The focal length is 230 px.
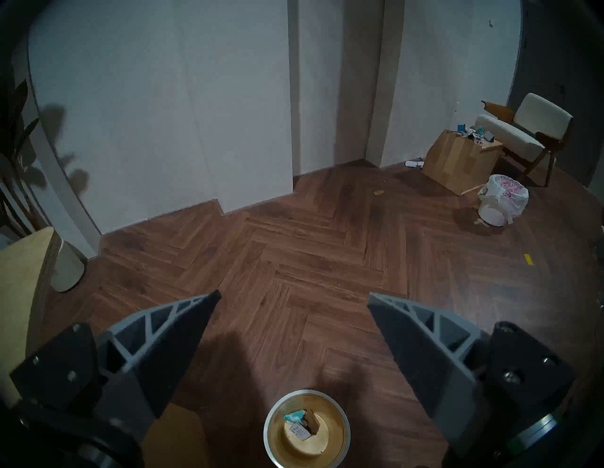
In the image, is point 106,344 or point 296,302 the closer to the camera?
point 106,344

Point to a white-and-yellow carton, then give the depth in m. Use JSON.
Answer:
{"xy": [299, 431], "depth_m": 0.593}

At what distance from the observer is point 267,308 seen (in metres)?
0.956

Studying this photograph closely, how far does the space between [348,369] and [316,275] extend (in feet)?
1.391

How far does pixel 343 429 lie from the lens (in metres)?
0.487

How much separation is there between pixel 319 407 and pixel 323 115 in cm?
162.7

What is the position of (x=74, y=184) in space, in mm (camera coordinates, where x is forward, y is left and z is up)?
(1078, 1247, 272)

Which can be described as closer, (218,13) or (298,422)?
(298,422)

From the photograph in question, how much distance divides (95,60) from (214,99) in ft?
2.057

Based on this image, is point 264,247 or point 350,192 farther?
point 350,192

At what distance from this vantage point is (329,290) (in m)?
1.015

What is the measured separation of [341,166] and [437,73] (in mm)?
1043

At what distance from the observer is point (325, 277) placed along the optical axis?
41.90 inches

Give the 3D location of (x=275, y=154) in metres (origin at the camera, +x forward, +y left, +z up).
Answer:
(1.353, 0.124, 0.469)

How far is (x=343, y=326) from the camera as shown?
35.11 inches

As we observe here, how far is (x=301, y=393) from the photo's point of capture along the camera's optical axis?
544 mm

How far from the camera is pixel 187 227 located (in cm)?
134.6

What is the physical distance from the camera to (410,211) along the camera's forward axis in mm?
1420
